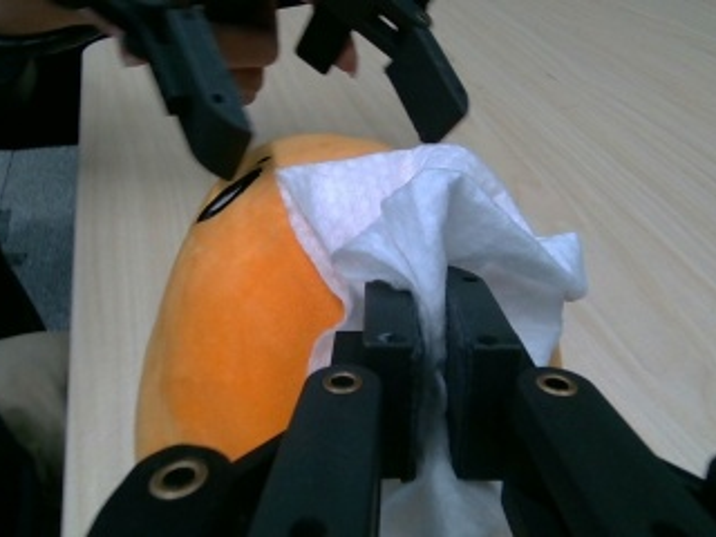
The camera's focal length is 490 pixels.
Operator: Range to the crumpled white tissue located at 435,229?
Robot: 9.1 centimetres.
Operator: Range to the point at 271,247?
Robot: 10.8 centimetres.
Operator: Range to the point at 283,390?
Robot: 10.2 centimetres.
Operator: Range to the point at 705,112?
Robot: 32.9 centimetres.
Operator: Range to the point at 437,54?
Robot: 17.9 centimetres.
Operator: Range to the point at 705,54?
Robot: 38.8 centimetres.
